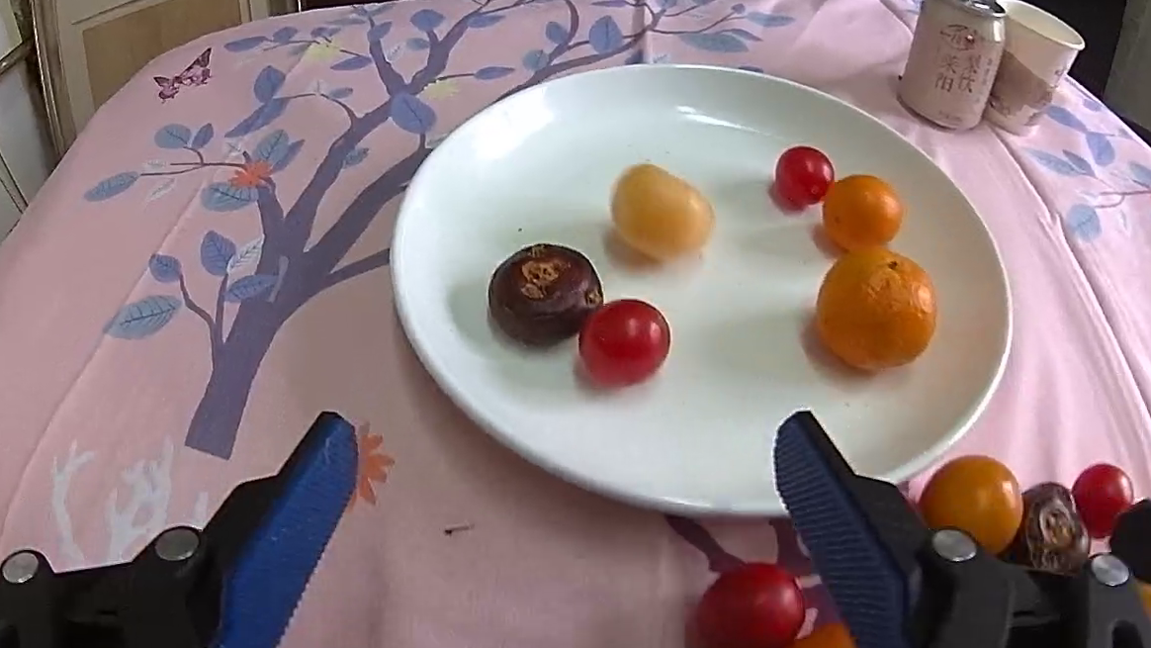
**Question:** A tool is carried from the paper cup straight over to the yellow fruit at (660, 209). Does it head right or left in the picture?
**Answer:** Left.

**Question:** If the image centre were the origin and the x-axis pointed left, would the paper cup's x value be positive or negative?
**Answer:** Negative.

